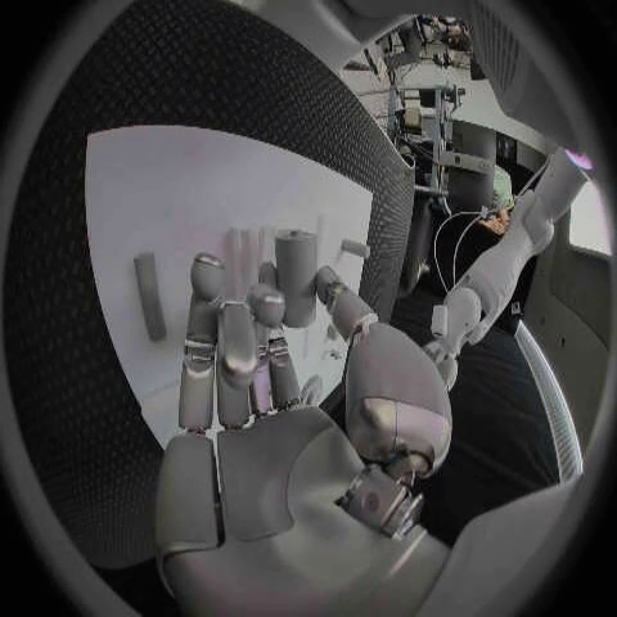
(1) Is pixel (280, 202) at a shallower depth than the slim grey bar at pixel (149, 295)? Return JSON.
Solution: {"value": false}
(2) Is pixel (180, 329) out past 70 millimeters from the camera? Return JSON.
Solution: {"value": true}
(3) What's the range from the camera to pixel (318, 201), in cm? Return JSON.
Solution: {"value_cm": 19.6}
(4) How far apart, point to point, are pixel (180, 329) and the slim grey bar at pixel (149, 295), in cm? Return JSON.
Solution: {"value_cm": 4.1}
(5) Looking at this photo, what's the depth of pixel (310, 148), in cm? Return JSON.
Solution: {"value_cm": 16.7}
